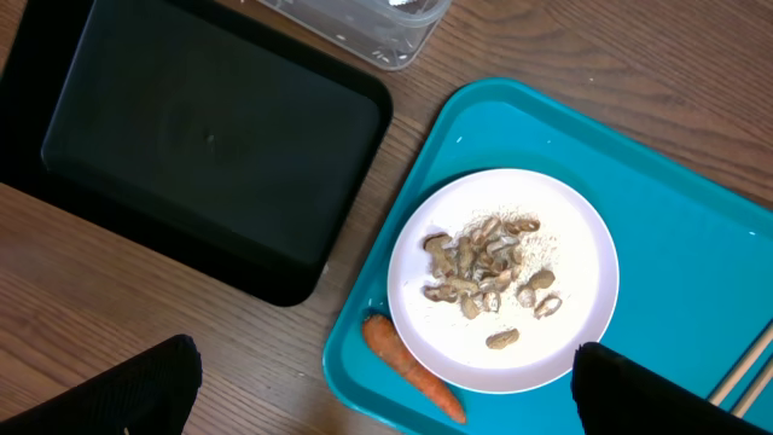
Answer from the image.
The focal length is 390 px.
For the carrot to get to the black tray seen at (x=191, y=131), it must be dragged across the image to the left.
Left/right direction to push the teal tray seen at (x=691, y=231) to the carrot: left.
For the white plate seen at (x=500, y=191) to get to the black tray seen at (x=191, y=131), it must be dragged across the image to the left.
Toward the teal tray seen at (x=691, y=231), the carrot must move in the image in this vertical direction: up.
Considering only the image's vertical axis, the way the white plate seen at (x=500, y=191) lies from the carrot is up.
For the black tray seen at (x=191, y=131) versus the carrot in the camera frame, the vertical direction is up.
